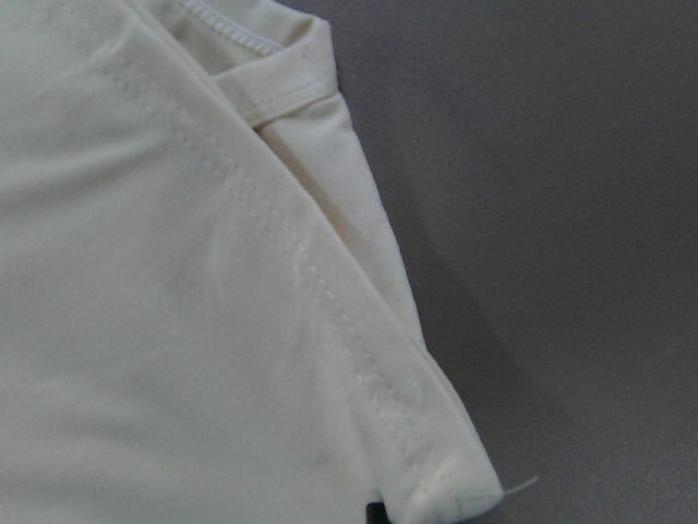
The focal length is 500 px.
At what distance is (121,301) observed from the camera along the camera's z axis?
144mm

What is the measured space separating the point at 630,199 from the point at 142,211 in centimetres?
14.3

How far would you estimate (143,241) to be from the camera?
14.4 centimetres

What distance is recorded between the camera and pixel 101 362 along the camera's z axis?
0.143 meters

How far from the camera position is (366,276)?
13.9 cm

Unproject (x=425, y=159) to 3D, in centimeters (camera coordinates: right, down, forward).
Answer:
(2.2, -3.0, 15.0)

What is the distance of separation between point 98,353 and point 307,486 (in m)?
0.070

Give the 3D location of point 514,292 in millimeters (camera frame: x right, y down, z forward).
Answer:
(49, 9, 151)

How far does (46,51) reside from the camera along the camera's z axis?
144mm

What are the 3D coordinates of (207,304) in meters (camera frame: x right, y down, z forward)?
(-0.041, 0.012, 0.144)

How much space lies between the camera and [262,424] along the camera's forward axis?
0.476 feet

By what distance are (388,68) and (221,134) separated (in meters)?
0.053

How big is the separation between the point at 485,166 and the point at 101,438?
0.444ft

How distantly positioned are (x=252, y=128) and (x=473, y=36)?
71 millimetres

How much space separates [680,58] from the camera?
0.494ft

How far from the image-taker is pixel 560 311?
0.151m

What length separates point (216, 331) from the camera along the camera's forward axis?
14.4cm

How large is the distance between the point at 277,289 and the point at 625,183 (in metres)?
0.108
